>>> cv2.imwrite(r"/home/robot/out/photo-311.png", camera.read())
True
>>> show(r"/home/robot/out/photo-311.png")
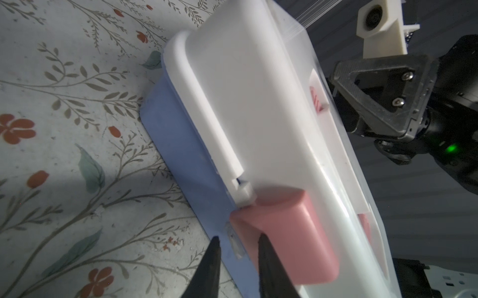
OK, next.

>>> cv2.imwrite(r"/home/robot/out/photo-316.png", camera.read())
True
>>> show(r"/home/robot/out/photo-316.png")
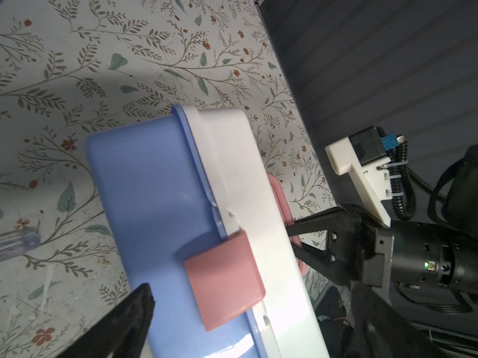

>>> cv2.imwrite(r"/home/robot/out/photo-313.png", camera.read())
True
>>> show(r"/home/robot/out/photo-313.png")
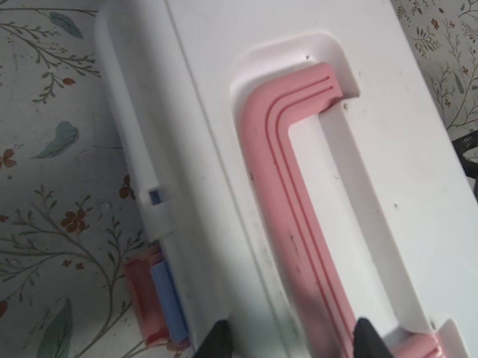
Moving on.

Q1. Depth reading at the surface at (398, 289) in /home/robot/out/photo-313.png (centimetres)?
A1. Somewhere near 11.3 cm.

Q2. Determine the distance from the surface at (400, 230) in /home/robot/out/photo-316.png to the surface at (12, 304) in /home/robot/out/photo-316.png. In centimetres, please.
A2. Roughly 36.6 cm in a straight line.

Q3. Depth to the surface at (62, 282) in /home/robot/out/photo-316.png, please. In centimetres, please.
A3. Estimated at 21.8 cm.

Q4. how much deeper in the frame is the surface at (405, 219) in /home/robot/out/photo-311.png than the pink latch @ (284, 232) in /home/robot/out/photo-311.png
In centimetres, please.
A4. About 42.6 cm further away.

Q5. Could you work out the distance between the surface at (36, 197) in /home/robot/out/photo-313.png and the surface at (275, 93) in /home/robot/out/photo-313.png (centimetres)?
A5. Roughly 16.0 cm.

